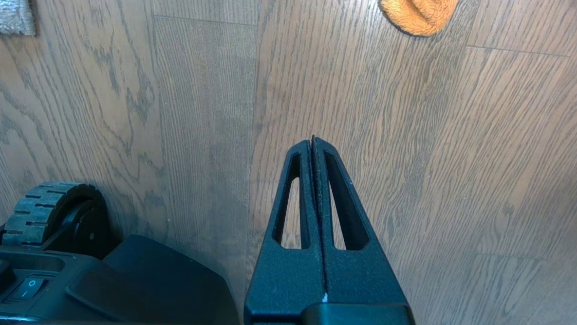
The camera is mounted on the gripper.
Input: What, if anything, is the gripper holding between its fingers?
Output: Nothing
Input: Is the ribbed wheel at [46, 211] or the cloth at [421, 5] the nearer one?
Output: cloth
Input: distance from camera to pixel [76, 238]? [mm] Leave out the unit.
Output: 411
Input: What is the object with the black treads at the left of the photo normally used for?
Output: Rolling along the floor
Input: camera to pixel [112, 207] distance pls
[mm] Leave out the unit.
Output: 503
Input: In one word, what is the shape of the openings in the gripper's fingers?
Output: Triangular
